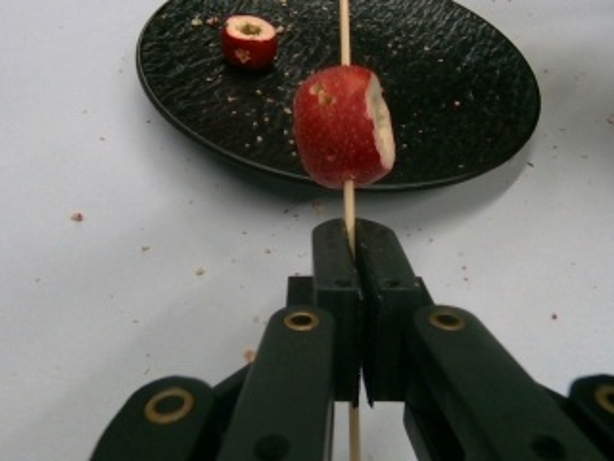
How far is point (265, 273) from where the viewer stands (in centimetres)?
15.7

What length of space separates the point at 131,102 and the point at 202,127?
6.5cm

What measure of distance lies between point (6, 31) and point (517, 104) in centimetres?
28.8

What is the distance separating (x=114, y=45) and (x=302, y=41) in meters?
0.110

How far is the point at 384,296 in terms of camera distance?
76mm

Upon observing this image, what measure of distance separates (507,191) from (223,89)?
0.146 meters

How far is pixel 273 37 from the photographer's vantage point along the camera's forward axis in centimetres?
21.5

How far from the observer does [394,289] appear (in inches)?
2.98

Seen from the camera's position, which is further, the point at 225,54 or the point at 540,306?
the point at 225,54

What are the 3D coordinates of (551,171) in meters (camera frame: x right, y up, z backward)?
(0.124, 0.030, -0.209)

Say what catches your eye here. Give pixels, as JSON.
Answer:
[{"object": "skewer", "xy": [348, 206]}]

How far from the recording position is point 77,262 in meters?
0.153

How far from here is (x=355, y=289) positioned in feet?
0.257

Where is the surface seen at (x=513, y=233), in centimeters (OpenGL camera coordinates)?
(9.0, -0.1, -18.1)

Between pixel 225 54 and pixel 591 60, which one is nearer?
pixel 225 54

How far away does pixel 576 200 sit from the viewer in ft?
0.649

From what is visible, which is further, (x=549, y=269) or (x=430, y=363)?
(x=549, y=269)

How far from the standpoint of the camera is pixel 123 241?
0.161 metres
